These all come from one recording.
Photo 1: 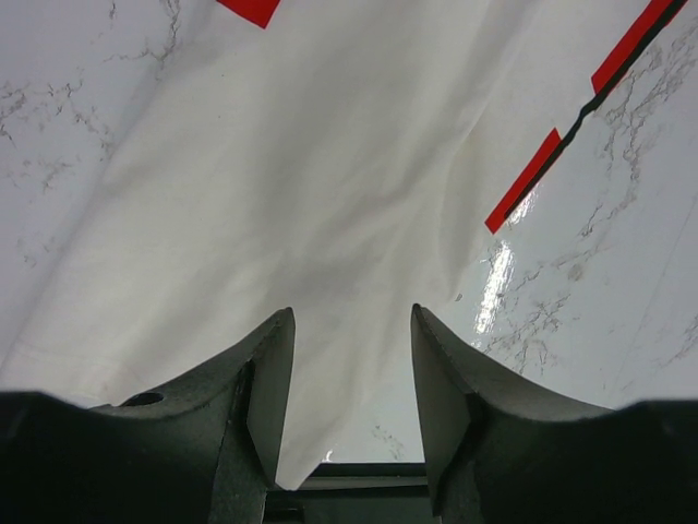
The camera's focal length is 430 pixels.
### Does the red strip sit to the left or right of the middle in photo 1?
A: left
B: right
B

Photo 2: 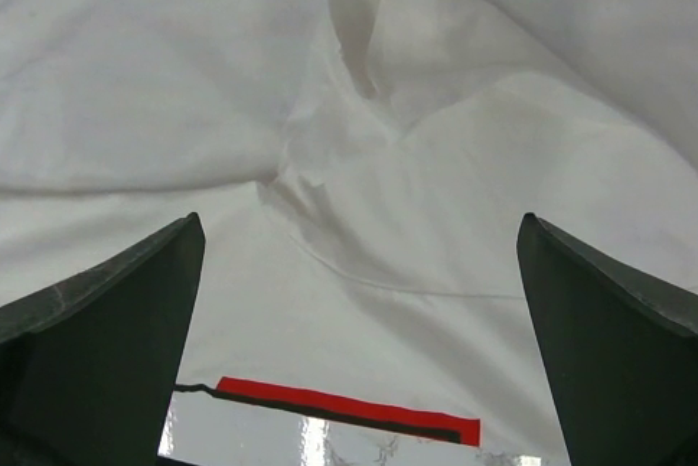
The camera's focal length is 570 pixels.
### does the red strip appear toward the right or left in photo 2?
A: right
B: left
B

